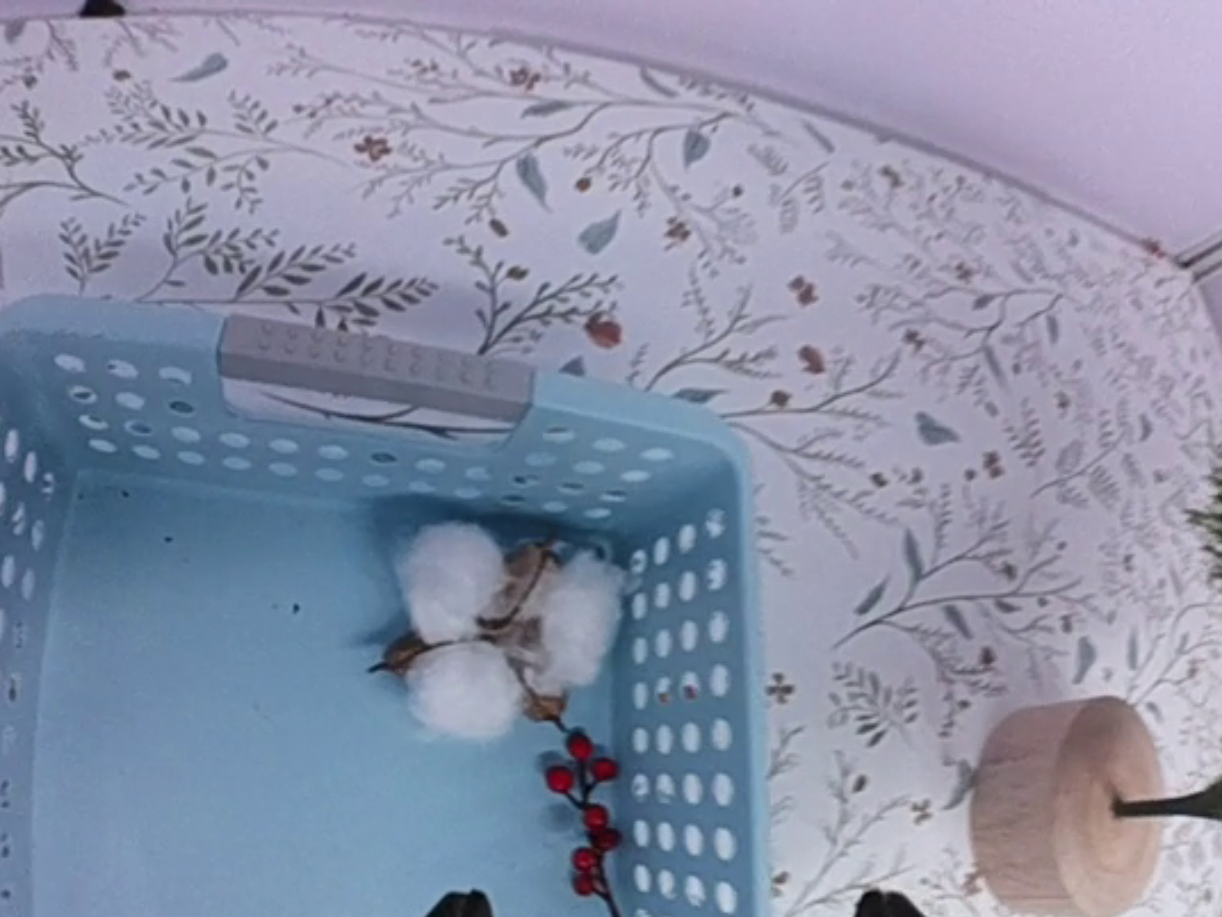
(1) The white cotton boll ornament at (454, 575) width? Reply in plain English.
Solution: About 3.1 cm, judging by the image.
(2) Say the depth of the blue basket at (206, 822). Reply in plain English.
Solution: 19.3 cm.
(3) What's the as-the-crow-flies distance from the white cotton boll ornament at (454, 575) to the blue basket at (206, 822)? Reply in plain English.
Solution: Somewhere around 10.9 cm.
